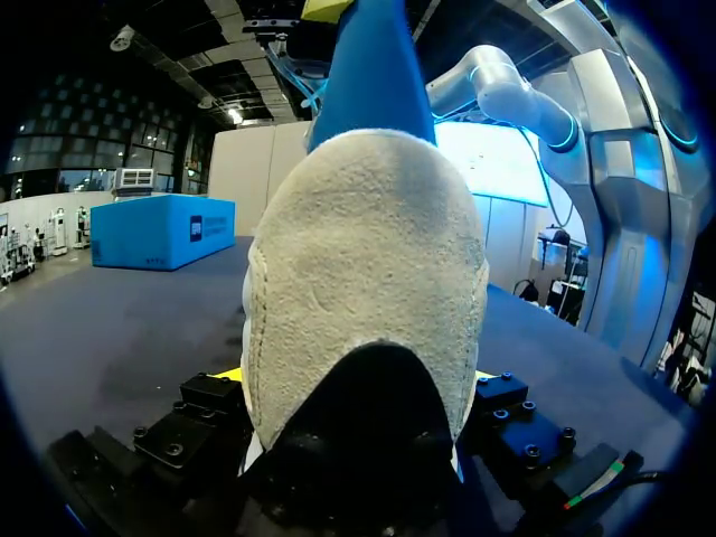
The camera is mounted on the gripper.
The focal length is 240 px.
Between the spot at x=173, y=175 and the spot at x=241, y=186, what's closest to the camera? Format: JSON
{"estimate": "spot at x=241, y=186"}
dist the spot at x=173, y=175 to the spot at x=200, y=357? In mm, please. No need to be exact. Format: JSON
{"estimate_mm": 6710}
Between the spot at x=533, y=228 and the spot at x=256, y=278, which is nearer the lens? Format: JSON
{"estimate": "spot at x=256, y=278"}
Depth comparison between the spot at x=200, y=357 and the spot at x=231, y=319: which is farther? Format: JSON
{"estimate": "spot at x=231, y=319"}
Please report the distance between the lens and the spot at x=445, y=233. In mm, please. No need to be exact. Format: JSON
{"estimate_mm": 60}
